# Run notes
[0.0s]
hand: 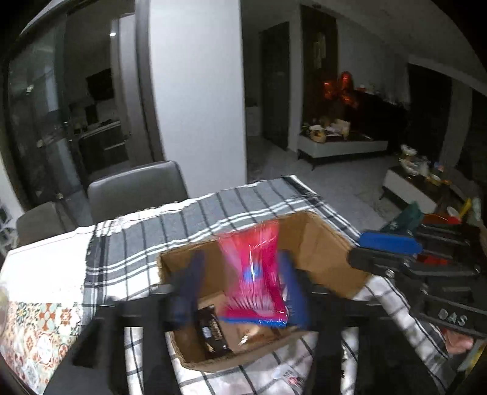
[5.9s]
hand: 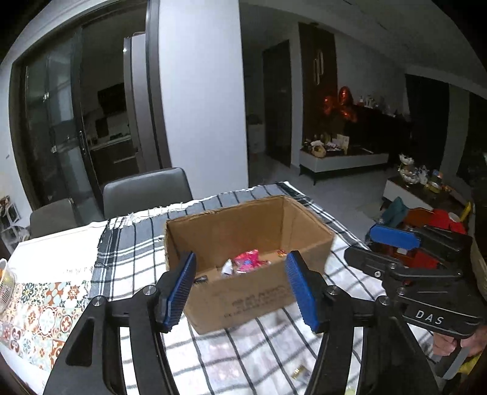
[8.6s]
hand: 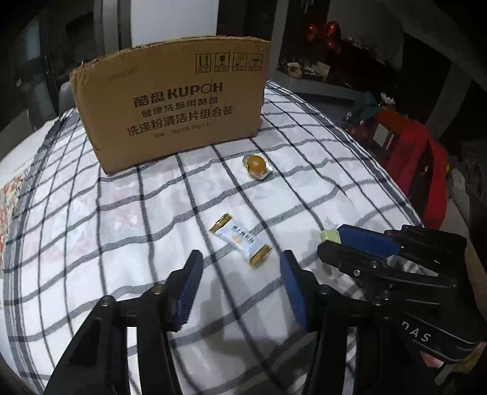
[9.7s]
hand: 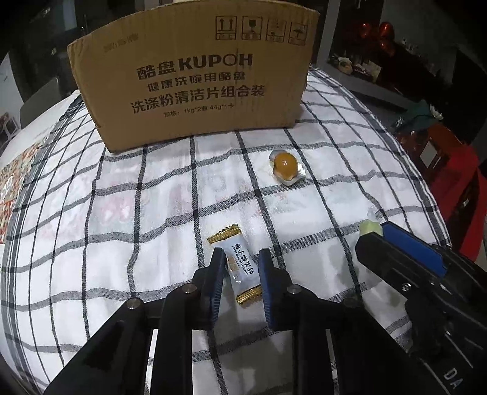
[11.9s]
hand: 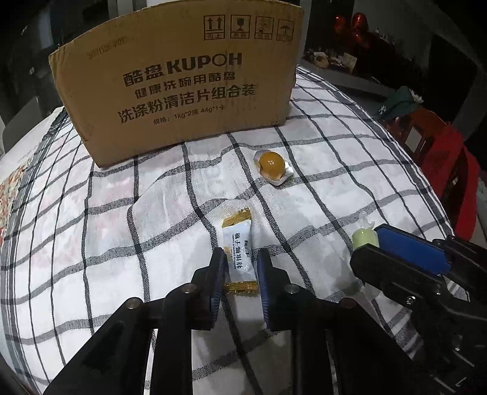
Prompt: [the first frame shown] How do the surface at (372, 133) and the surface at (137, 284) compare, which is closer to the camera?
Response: The surface at (137, 284) is closest.

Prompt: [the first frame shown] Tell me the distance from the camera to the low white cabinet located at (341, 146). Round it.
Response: About 2.2 meters.

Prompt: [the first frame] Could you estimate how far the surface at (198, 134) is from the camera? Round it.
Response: I'd estimate 1.2 meters.

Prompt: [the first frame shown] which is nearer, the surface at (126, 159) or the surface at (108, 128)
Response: The surface at (108, 128) is closest.

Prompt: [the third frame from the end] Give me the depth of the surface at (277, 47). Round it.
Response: The depth is 1.8 meters.

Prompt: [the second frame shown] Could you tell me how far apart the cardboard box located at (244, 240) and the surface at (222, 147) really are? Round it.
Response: Estimated: 1.1 meters.

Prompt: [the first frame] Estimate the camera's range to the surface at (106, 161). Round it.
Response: Somewhere near 2.6 meters.

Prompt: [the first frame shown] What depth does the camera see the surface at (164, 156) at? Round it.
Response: It's about 1.2 meters away.

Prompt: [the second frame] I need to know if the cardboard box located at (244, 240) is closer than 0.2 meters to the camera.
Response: no

